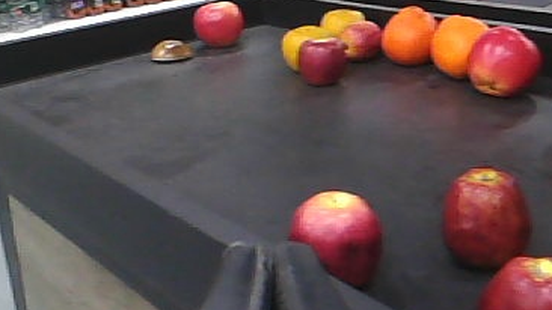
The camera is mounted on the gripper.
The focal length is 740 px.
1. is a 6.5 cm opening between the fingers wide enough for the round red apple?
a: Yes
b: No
b
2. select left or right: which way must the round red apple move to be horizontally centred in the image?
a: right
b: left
b
